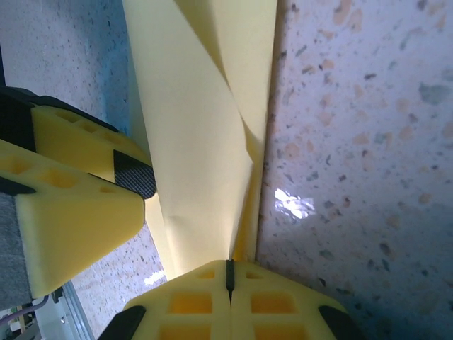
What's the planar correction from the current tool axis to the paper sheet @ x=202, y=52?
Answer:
The gripper should go 0.4 inches left and 2.7 inches up.
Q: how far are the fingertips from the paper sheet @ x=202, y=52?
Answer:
My estimate: 2.9 inches.
